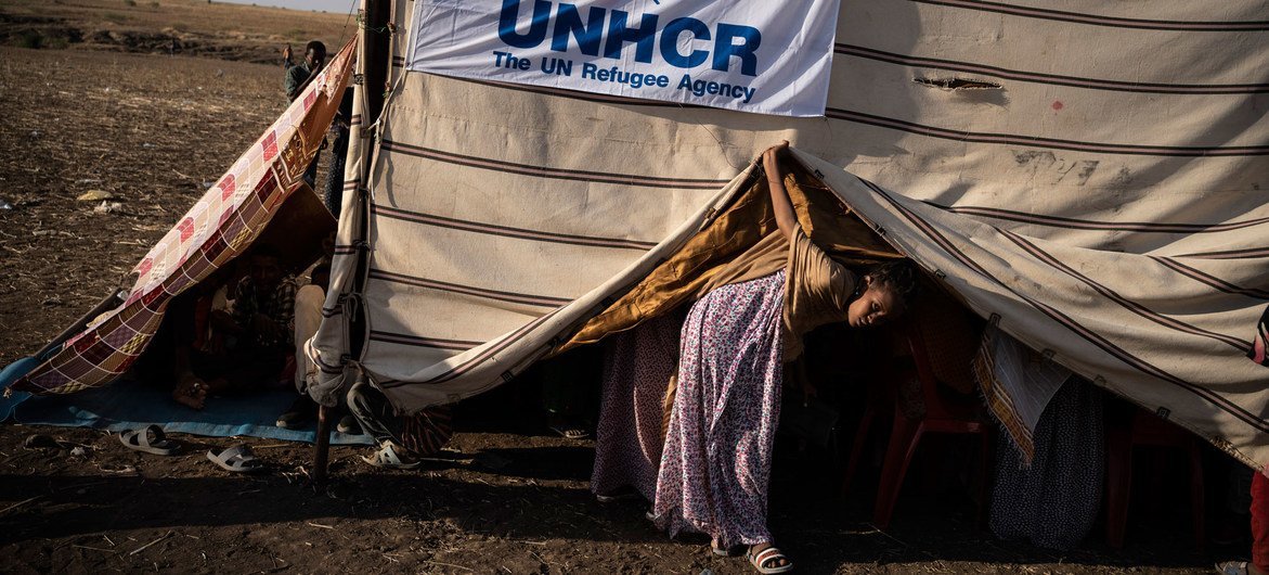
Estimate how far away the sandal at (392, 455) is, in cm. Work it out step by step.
Edges: (362, 456), (422, 461)
Actual size ~ 26.4 cm
Size in the image = sqrt((422 - 362)**2 + (461 - 456)**2) = 60 px
Focal length ~ 930 px
Distance = focal length * actual size / size in the image = 930 * 26.4 / 60 = 409.2 cm
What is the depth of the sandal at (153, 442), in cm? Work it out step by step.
Edges: (119, 438), (180, 447)
Actual size ~ 26.9 cm
Size in the image = sqrt((180 - 119)**2 + (447 - 438)**2) = 62 px
Distance = focal length * actual size / size in the image = 930 * 26.9 / 62 = 403.5 cm
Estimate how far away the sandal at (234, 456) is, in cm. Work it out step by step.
Edges: (206, 455), (263, 466)
Actual size ~ 24.9 cm
Size in the image = sqrt((263 - 206)**2 + (466 - 455)**2) = 58 px
Distance = focal length * actual size / size in the image = 930 * 24.9 / 58 = 399.3 cm
